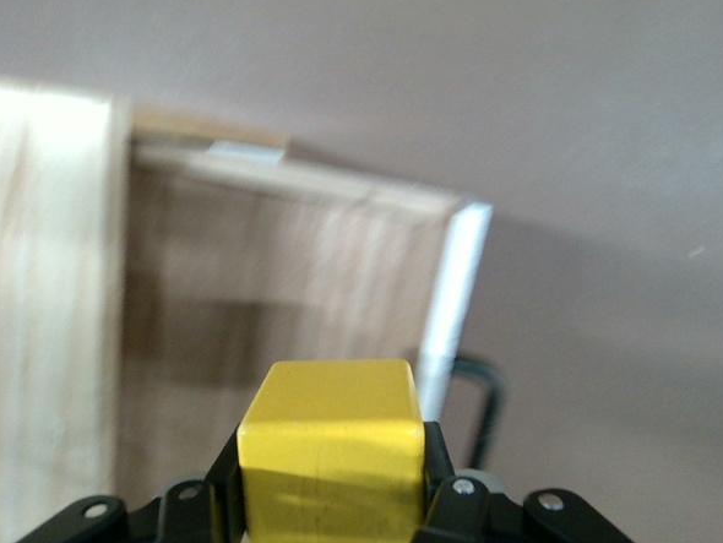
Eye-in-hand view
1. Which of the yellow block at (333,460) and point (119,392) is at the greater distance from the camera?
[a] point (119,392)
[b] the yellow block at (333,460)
a
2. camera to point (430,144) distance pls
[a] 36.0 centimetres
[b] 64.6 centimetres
a
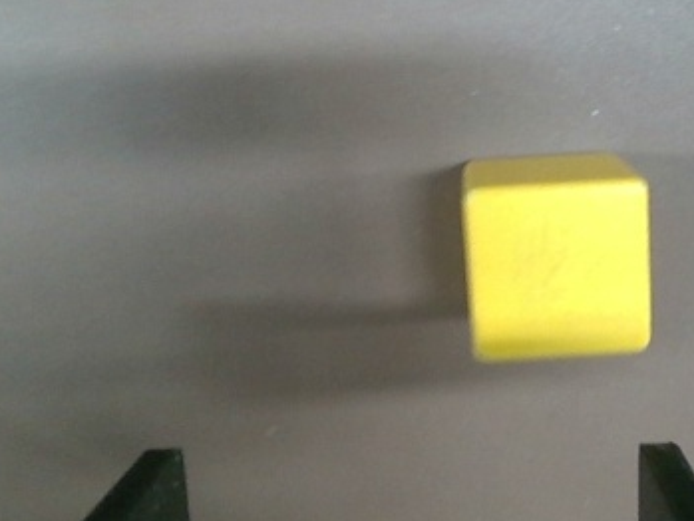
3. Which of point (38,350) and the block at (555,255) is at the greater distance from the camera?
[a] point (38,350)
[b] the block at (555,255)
a
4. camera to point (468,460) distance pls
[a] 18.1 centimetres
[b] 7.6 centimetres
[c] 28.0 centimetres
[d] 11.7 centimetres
c
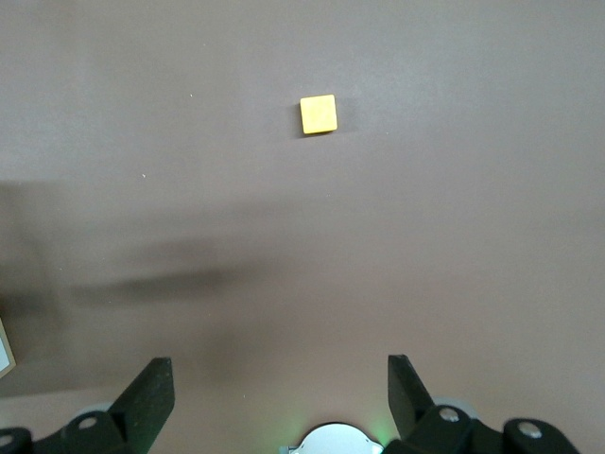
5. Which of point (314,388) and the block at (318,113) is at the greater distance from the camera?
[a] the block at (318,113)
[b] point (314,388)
b
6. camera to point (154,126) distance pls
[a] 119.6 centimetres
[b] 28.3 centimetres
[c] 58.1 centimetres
c
